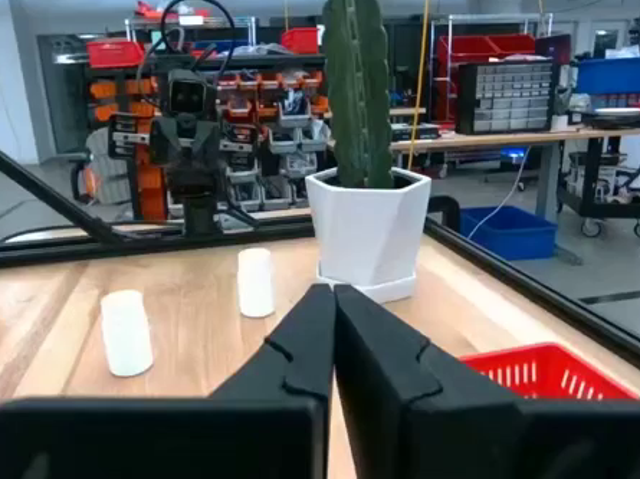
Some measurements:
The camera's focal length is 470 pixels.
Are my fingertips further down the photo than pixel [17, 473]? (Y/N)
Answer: N
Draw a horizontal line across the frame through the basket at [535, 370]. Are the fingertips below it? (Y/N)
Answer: N
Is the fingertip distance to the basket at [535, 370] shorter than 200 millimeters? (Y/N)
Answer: N
